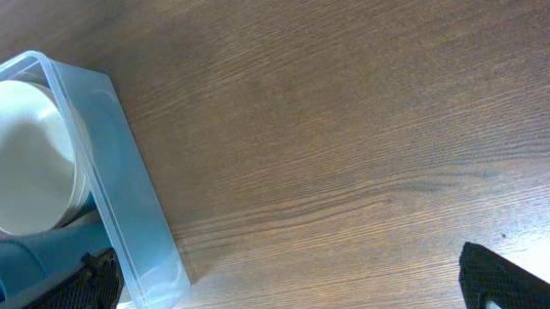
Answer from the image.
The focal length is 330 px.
greater camera distance (the spot at (309, 282), the spot at (517, 62))	spot at (309, 282)
